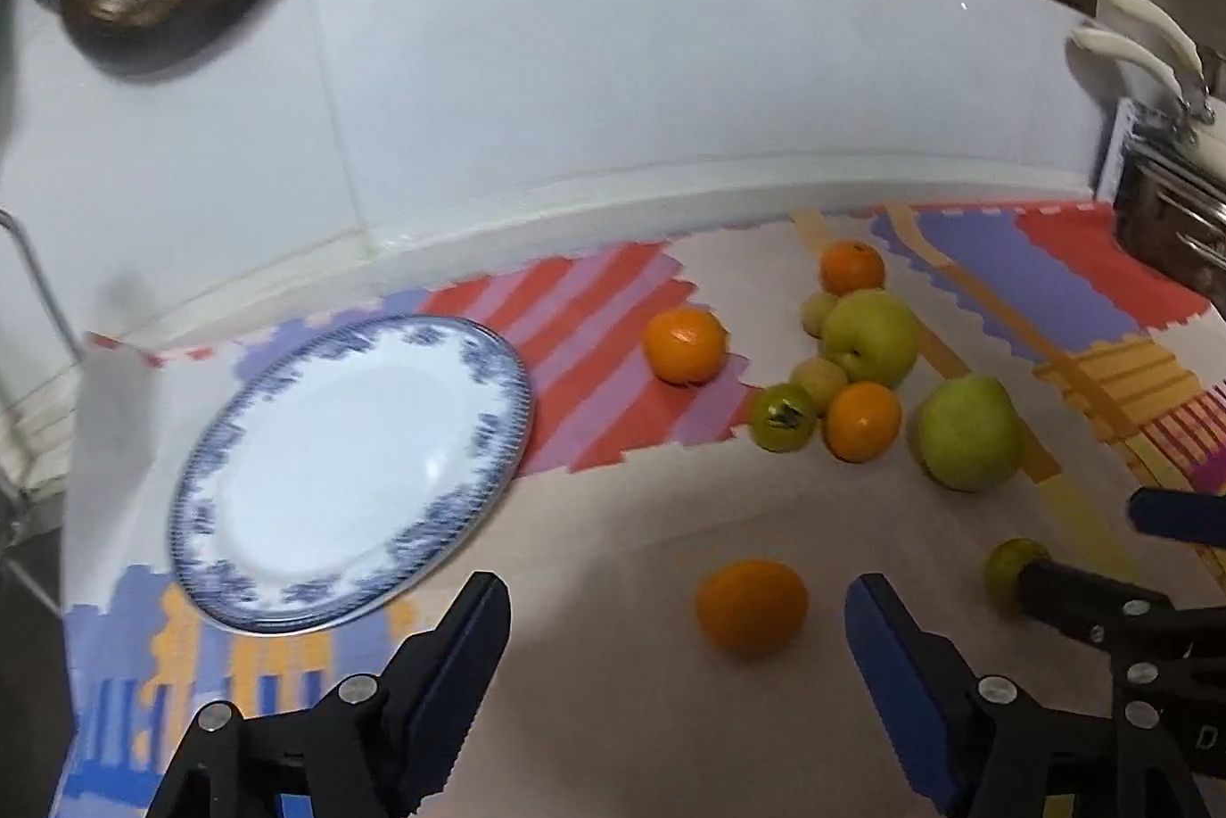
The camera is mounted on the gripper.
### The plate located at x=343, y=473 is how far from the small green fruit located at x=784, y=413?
20.8 cm.

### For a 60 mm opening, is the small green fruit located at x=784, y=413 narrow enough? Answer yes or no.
Yes.

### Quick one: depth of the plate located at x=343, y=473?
23.1 cm.

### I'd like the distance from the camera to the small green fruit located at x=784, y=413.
22.1 cm.

